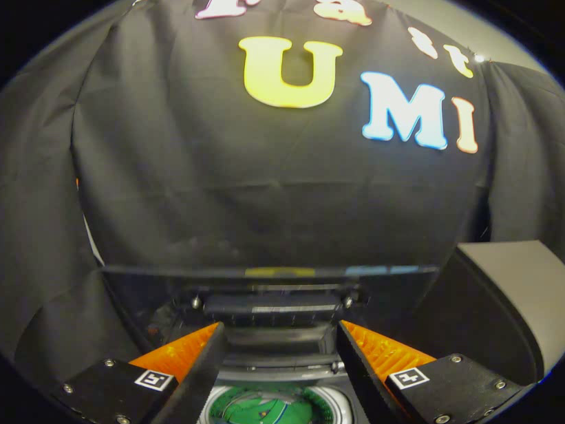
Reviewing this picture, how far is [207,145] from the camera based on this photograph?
1.916 feet

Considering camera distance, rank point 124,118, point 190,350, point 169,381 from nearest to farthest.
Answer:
1. point 169,381
2. point 190,350
3. point 124,118

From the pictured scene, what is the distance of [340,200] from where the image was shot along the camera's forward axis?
2.416ft

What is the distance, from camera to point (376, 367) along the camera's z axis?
0.245ft

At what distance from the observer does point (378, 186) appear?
73.5 cm

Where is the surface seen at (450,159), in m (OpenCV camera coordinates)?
(0.676, -0.269, 0.708)

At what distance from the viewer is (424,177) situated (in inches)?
28.80

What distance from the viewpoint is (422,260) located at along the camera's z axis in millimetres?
870

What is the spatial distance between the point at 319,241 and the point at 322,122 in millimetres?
458

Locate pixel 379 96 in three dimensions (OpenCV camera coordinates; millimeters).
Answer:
(325, -468, 626)

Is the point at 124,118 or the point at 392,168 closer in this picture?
the point at 124,118

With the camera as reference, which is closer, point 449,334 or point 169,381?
point 169,381

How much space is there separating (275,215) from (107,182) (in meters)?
0.526

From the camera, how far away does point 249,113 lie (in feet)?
1.938

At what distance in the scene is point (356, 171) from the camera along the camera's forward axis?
0.711 m

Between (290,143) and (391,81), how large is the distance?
1.564ft

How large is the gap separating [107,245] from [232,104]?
0.596m
